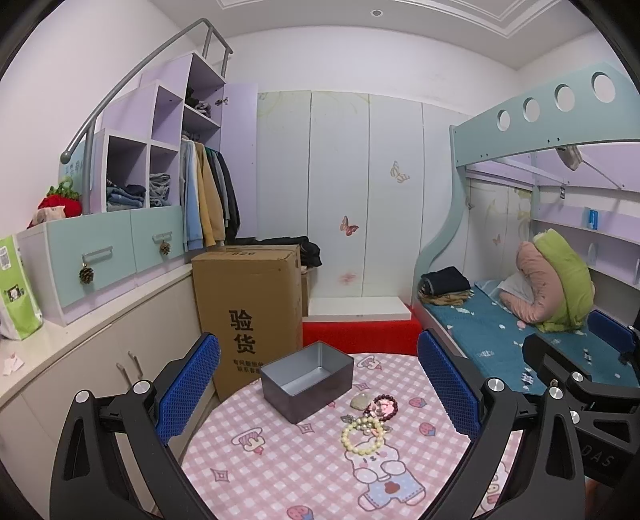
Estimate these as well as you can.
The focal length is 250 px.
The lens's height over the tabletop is 33 centimetres.
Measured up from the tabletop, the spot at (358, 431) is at 0 centimetres.
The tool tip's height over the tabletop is 27 centimetres.
